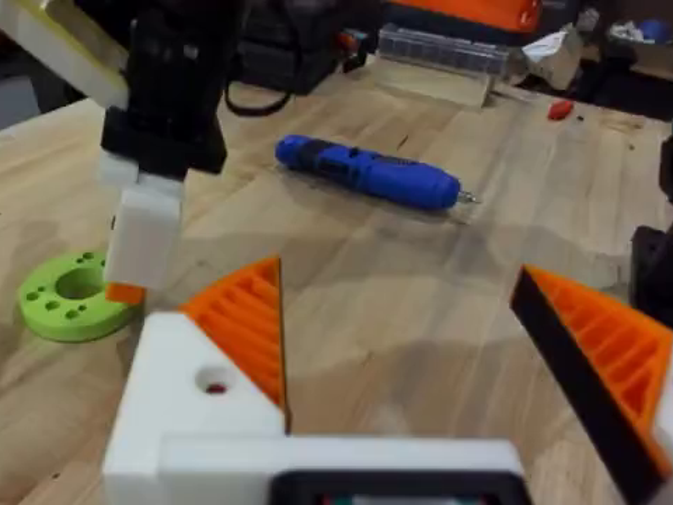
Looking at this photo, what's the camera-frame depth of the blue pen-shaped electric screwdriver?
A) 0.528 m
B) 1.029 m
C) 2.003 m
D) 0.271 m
A)
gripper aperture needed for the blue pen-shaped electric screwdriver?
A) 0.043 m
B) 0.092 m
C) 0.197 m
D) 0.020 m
A)
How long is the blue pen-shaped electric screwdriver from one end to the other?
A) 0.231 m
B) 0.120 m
A)
